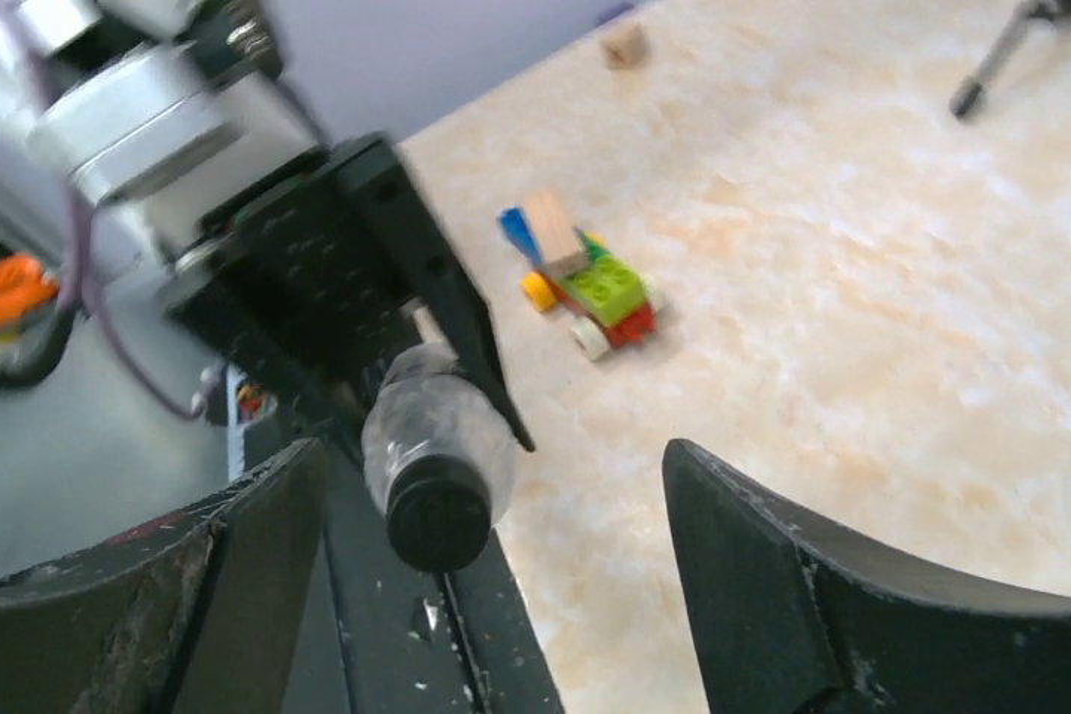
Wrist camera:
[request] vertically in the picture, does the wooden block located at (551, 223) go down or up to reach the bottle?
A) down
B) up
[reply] A
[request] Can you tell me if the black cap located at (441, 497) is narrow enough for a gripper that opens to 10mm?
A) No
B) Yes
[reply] A
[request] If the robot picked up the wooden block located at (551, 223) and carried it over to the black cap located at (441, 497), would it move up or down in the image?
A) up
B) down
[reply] B
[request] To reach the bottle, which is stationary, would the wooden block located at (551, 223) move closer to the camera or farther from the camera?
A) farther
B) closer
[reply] B
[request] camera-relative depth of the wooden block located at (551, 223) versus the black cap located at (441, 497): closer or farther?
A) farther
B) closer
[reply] A
